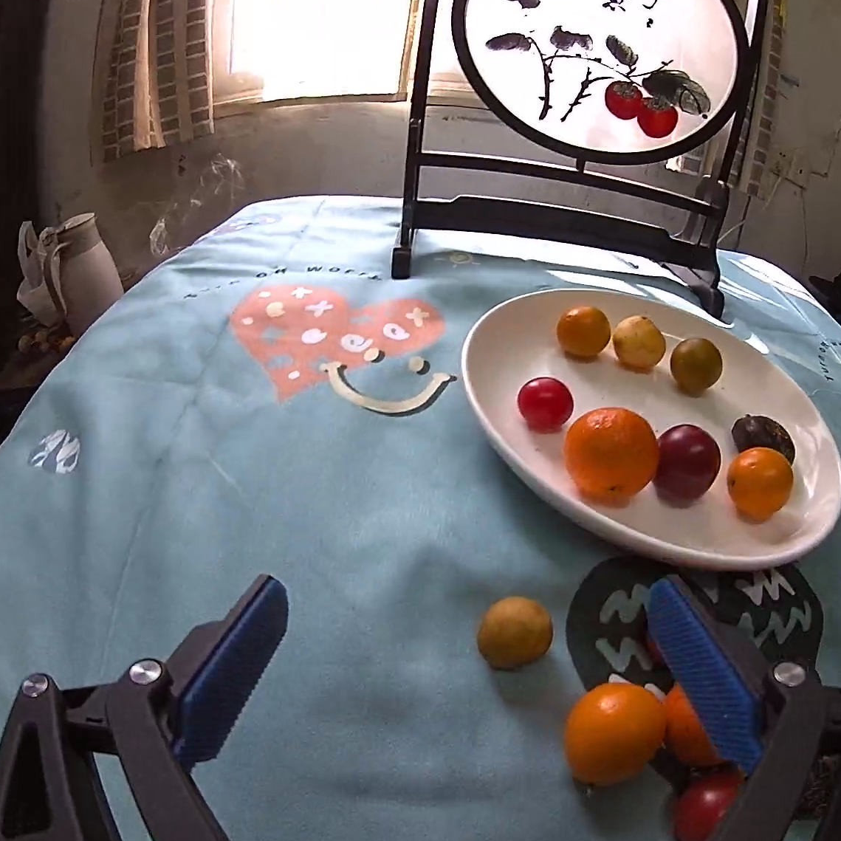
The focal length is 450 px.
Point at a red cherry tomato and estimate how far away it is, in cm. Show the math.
Location: (546, 402)
Edge pixels: (523, 418), (568, 389)
Apparent size = √((568 − 523)² + (418 − 389)²) = 54 px
Physical size ≈ 3.0 cm
Depth = focal length × physical size ÷ apparent size = 450 × 3.0 ÷ 54 = 25.0 cm
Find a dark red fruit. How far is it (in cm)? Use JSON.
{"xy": [689, 455], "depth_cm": 20.4}
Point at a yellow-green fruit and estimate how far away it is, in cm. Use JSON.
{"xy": [517, 625], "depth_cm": 15.2}
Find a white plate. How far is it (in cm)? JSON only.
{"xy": [509, 348], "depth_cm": 29.1}
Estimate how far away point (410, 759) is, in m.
0.129
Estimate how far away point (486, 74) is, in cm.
34.0
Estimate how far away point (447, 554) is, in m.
0.189
